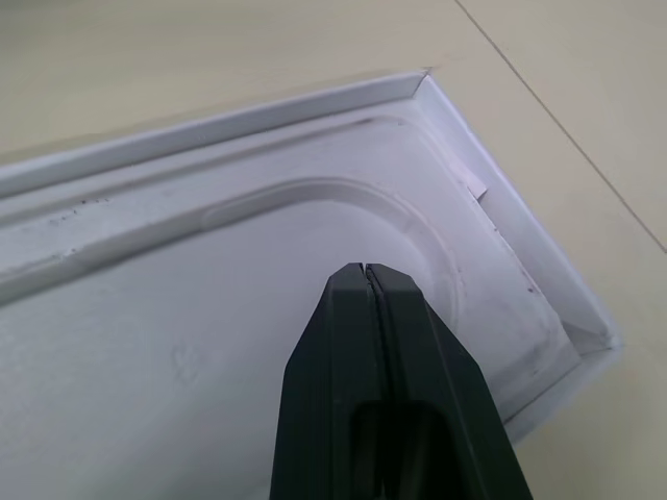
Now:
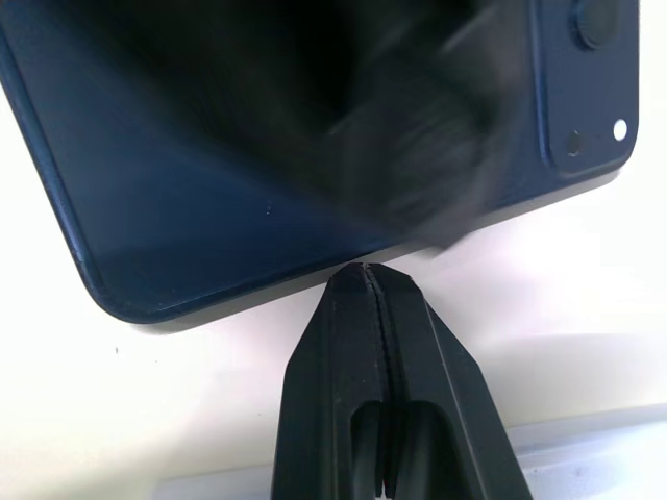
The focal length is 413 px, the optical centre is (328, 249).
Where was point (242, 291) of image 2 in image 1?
moved
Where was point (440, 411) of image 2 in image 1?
on the gripper
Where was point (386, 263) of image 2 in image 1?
moved
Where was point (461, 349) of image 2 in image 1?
on the gripper
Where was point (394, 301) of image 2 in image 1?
on the gripper
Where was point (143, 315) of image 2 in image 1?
out of view
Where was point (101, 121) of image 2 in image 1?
out of view
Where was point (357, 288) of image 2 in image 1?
on the gripper
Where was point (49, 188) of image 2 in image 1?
out of view
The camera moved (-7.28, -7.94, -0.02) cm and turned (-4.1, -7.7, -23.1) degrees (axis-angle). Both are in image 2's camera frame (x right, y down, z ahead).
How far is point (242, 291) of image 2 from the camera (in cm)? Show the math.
Match in image 1: it moved, so can't triangulate
Depth by eye ≈ 8.7 cm
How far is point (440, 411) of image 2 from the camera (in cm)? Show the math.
Match in image 1: it moves with the camera, so can't triangulate
Depth by eye ≈ 5.7 cm
